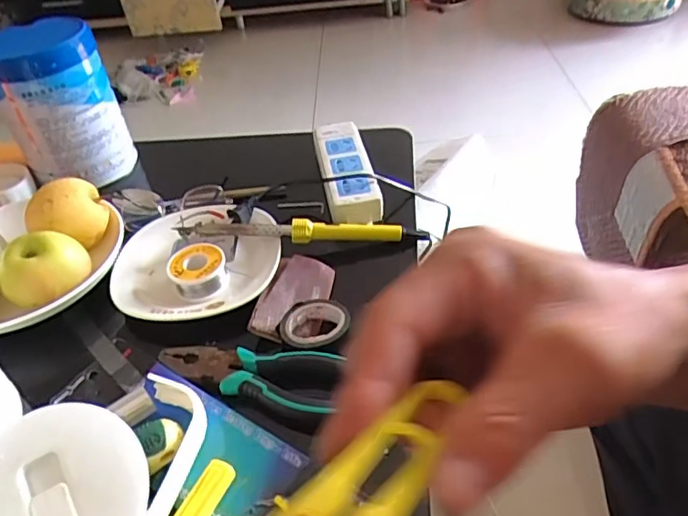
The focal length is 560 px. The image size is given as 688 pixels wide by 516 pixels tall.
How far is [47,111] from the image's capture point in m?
0.588

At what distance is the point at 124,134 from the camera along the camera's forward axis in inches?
26.32

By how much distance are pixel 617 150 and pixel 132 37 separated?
1300mm

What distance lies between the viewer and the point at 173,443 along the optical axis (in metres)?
0.394

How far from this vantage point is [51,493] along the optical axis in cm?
35.2

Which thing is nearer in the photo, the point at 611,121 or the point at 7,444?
the point at 7,444

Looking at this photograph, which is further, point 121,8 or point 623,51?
point 623,51

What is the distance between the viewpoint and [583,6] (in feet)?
6.844

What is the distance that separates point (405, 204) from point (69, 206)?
34.9 cm

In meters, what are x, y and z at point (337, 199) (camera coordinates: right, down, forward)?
(-0.007, -0.060, 0.581)

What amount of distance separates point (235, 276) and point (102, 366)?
13.9 cm

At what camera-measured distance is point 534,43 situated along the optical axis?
6.568 feet

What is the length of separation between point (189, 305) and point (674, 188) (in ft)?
2.098

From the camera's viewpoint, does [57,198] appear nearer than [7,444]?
No

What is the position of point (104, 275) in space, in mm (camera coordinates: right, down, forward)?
(-225, 16, 526)

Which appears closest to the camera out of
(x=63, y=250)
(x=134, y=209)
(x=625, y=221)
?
(x=63, y=250)

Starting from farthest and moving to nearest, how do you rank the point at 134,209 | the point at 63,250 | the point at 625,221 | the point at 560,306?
the point at 625,221, the point at 134,209, the point at 63,250, the point at 560,306

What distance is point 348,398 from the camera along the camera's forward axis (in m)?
0.173

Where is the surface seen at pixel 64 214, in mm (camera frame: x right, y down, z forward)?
(-268, -41, 537)

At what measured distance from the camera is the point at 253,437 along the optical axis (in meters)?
0.412

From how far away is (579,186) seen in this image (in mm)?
1012

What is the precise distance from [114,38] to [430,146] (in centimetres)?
92.7

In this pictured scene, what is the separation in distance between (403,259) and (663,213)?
39.7 cm
